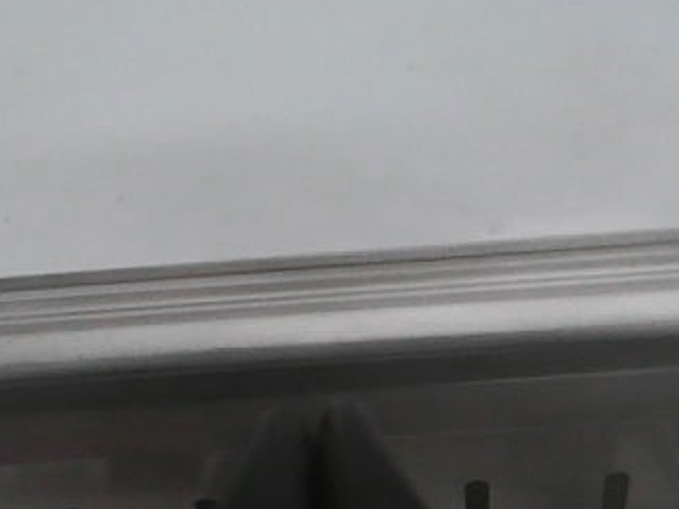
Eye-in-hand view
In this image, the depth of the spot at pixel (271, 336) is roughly 19.3 cm.
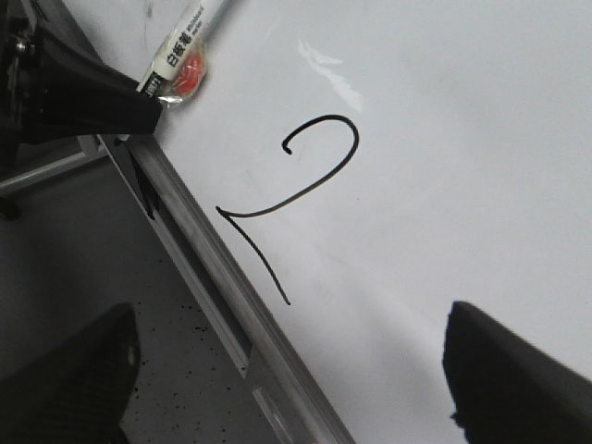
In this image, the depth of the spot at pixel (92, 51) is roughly 34.7 cm.
